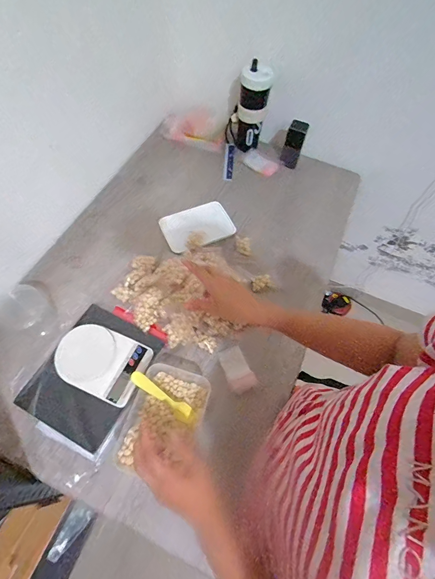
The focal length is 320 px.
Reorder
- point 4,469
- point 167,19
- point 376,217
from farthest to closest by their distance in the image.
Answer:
point 376,217 > point 167,19 > point 4,469

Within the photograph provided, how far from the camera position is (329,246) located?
141.6 centimetres

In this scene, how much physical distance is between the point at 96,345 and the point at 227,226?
1.506 ft

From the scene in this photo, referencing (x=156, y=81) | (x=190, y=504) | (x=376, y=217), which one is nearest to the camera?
(x=190, y=504)

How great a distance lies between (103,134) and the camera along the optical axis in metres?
0.905

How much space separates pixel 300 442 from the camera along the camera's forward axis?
1.236 feet

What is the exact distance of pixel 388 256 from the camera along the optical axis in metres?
1.329

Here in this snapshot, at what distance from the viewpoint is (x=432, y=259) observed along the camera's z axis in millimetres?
1250

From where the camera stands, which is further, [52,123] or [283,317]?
[52,123]

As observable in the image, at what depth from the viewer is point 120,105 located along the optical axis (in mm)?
920

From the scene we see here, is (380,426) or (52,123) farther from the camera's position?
(52,123)

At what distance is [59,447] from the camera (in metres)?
0.599

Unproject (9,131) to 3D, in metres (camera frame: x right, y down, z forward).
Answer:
(-0.488, -0.371, 0.741)

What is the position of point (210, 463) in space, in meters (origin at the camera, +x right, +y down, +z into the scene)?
(-0.014, 0.328, 0.594)

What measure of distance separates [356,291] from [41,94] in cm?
144.7

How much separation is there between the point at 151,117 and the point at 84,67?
0.208m

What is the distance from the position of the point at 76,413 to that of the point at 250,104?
2.985ft

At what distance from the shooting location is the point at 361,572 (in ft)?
0.709

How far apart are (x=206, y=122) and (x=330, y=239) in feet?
2.354

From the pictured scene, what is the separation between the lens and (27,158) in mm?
775

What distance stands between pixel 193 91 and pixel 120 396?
870mm

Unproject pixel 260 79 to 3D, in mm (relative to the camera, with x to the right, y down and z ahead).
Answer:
(112, -550, 824)

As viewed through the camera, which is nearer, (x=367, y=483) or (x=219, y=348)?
(x=367, y=483)
